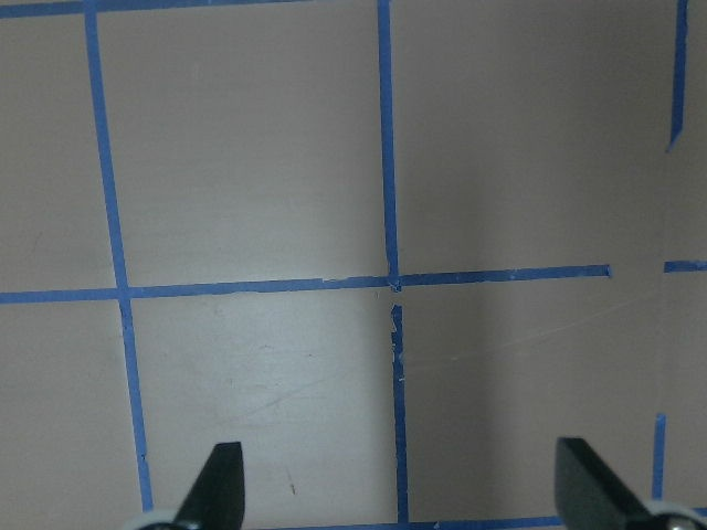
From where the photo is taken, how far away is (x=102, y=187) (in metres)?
0.442

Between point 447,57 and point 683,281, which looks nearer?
point 447,57

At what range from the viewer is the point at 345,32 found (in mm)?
422

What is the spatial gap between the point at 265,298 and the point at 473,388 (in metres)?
0.206

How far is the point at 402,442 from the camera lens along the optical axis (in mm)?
478

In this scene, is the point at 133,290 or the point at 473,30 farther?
the point at 133,290

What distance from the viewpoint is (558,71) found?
16.78 inches

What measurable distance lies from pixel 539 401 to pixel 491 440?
0.058 m

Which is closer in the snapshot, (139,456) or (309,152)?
(309,152)

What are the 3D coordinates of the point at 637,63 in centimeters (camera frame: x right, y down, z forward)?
(23.4, -16.9, 42.5)

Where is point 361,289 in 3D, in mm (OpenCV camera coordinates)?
(5, 20, 455)

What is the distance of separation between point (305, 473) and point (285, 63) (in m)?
0.369

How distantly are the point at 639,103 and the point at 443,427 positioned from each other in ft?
1.084

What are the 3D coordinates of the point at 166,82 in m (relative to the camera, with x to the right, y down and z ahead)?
(-0.159, -0.155, 0.428)

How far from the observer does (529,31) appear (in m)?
0.422

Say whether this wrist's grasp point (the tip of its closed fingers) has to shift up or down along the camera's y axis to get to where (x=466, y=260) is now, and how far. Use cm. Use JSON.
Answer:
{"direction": "up", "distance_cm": 6.4}

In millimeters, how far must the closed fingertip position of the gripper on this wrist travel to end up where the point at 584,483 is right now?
56

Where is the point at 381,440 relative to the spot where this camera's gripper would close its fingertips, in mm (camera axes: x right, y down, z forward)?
(11, 104, 318)

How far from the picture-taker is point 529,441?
477 millimetres

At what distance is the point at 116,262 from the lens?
1.482 ft

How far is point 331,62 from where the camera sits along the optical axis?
1.397 ft

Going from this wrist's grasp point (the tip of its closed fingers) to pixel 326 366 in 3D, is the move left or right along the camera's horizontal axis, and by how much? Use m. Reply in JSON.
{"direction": "left", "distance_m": 0.040}

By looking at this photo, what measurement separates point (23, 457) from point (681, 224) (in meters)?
0.635

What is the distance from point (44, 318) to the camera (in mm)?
459

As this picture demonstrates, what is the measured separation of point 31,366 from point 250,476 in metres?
0.224
